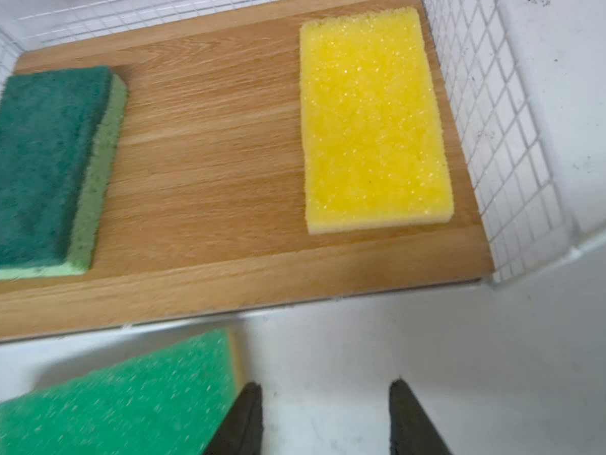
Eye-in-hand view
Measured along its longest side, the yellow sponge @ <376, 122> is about 0.118 metres.
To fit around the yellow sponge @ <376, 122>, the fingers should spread 0.069 metres.
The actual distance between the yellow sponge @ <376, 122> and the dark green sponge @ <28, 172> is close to 0.190 metres.
